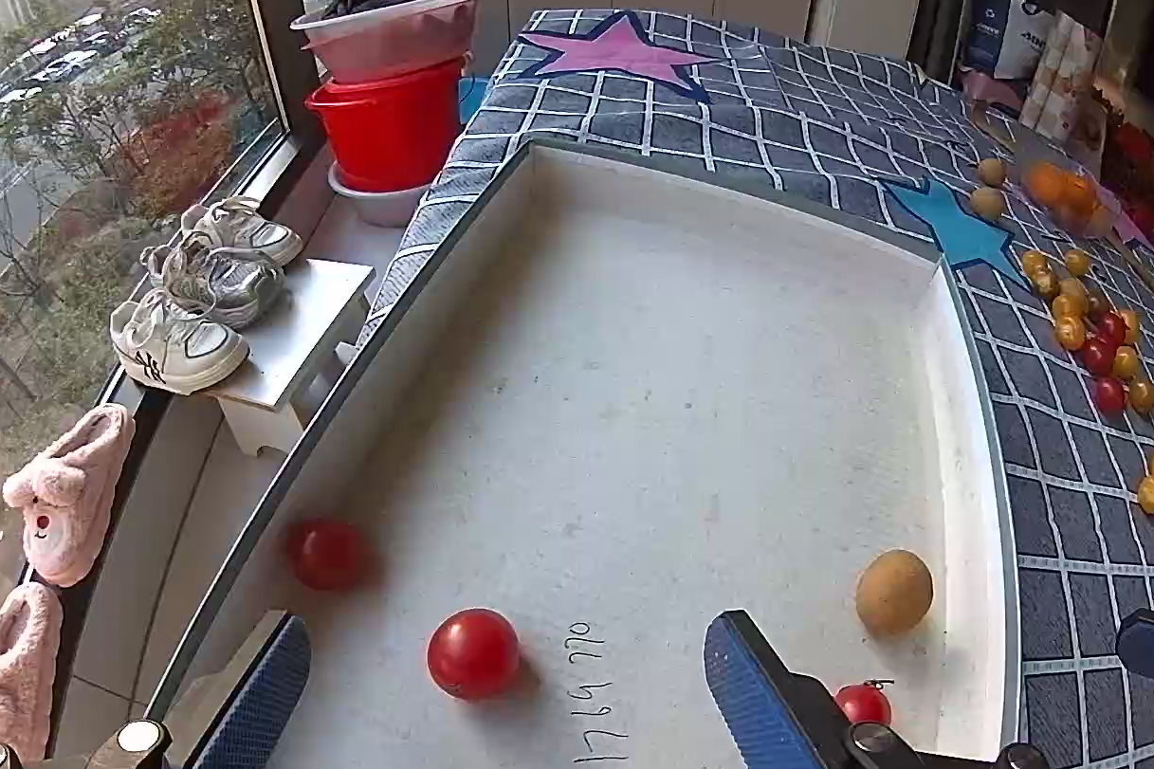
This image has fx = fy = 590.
Can you estimate how wide the red tomato actually is? No need to be exact.
23 mm
Tell me how far into the scene the red tomato sits, measured from the camera. No need to be exact.
132 mm
